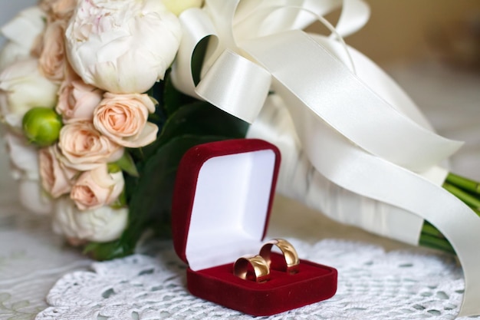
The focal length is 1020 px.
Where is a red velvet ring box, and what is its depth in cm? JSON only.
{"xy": [236, 228], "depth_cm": 44.3}
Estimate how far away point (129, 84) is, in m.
0.41
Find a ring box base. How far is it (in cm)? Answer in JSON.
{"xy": [267, 291], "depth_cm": 37.5}
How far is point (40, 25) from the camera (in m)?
0.46
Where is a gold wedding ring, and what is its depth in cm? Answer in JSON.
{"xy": [251, 268], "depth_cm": 39.4}
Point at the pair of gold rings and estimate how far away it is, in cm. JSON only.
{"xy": [264, 262], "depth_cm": 39.1}
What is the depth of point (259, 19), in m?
0.45
